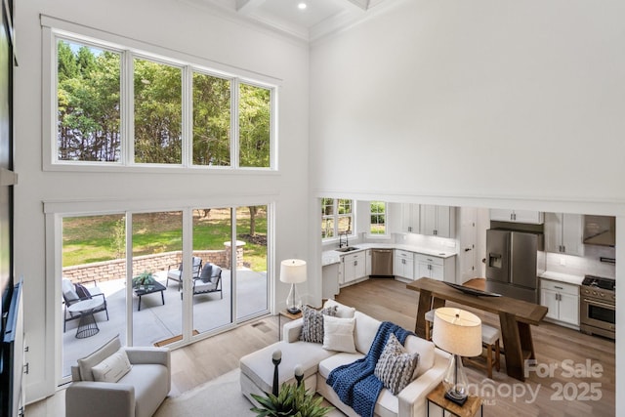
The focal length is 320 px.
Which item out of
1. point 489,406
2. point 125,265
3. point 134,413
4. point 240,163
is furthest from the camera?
point 240,163

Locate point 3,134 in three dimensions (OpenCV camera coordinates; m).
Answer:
(-1.92, -0.46, 1.98)

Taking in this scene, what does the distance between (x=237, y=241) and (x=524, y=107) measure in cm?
498

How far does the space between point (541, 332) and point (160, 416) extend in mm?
6531

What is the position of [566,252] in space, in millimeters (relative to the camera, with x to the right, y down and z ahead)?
(5073, 876, 6363)

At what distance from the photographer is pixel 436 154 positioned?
494 cm

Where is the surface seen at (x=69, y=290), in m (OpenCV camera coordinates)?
(-3.35, 1.13, 4.41)

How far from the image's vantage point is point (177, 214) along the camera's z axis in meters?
5.32

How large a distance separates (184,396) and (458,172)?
16.0ft

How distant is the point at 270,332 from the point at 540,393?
4.17 m

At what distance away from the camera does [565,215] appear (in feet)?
20.9

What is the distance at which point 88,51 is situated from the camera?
4457 millimetres

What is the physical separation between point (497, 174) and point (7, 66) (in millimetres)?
5135

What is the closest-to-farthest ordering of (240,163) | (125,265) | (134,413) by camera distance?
1. (134,413)
2. (125,265)
3. (240,163)

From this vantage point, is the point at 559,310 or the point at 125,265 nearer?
the point at 125,265

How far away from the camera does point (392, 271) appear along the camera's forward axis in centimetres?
917

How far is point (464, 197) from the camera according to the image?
462 cm

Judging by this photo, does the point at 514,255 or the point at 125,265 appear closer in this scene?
the point at 125,265

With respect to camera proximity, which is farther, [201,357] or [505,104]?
[201,357]

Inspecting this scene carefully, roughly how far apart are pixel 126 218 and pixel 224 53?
3253 mm

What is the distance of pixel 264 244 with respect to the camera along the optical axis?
21.4ft

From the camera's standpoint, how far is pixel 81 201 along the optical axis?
432 cm

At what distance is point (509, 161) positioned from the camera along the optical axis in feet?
13.8
